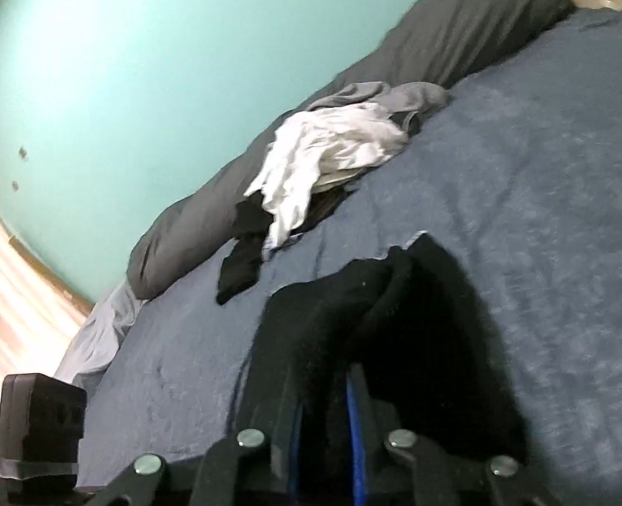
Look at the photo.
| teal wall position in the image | (161, 51) |
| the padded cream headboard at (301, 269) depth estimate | not in this picture |
